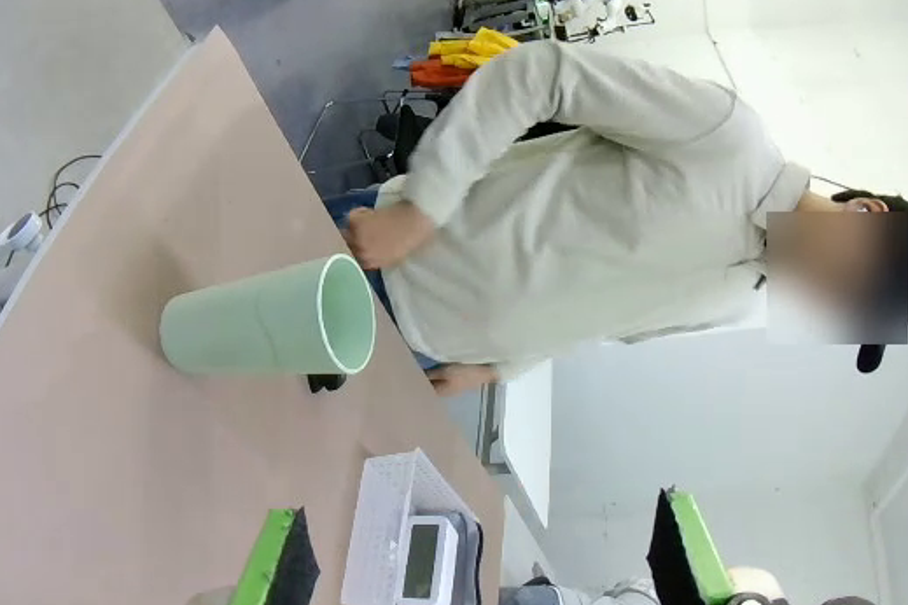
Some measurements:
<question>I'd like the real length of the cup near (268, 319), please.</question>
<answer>17.5 centimetres.</answer>
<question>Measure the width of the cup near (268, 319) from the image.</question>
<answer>7.5 centimetres.</answer>
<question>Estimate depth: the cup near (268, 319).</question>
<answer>43.2 centimetres.</answer>
